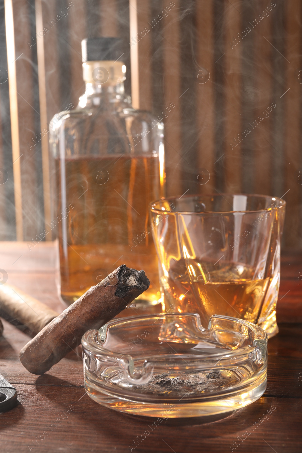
**Question:** I'd like the distance from the camera to the brown tobacco leaf wrapper at (83, 318). Answer in cm. Roughly is fine.
**Answer:** Looks like 43 cm.

**Question:** I'd like the distance from the camera to the black bottle cap. Answer in cm. Roughly is fine.
**Answer:** Looks like 53 cm.

**Question:** I'd like the distance from the camera to the whiskey glass at (221, 255). Answer in cm. Roughly is fine.
**Answer:** Looks like 48 cm.

**Question:** I'd like the distance from the camera to the clear glass ashtray rim. Answer in cm. Roughly is fine.
**Answer:** Looks like 39 cm.

**Question:** I'd like the distance from the camera to the glass bottle of whiskey at (106, 178). Answer in cm. Roughly is fine.
**Answer:** Looks like 56 cm.

**Question:** I'd like the distance from the camera to the glass ashtray. Answer in cm. Roughly is fine.
**Answer:** Looks like 38 cm.

